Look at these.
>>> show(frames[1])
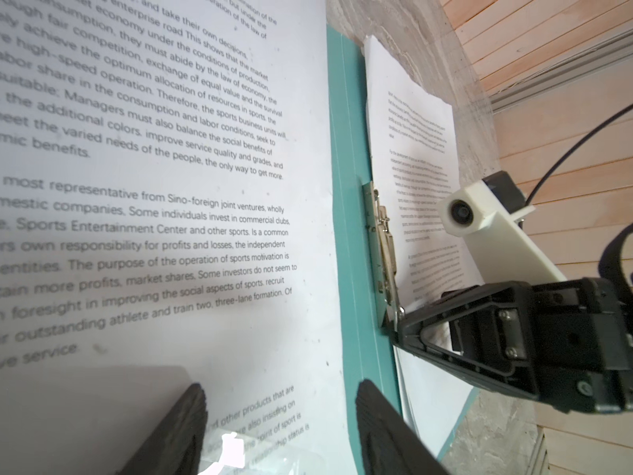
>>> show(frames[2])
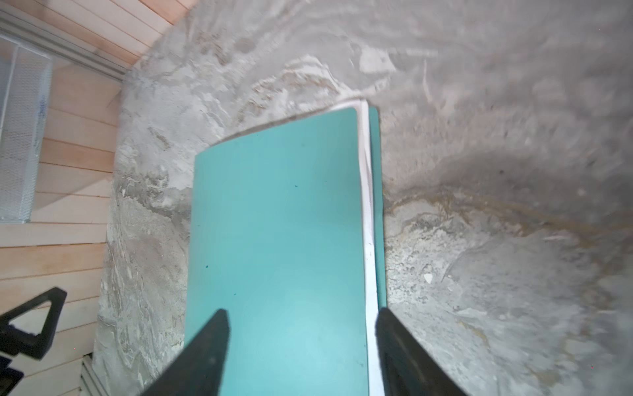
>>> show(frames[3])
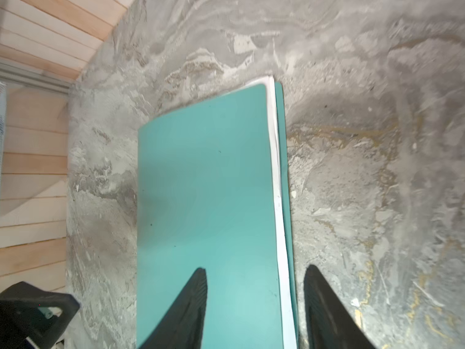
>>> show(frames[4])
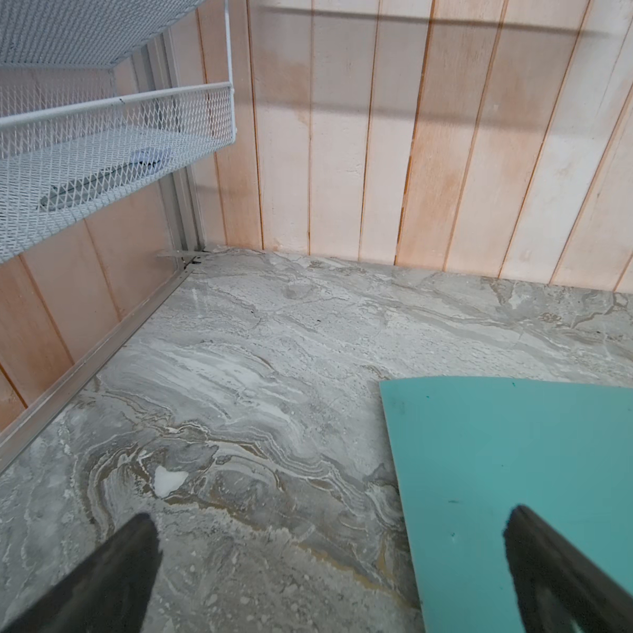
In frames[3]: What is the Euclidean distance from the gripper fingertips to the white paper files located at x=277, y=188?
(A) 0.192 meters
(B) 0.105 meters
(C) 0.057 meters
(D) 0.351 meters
B
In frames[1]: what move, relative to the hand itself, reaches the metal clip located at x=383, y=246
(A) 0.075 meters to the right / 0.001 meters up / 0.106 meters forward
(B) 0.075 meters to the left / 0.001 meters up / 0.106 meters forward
A
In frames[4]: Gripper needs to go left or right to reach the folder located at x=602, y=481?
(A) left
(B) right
B
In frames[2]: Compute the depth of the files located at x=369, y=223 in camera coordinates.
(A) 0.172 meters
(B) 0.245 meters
A
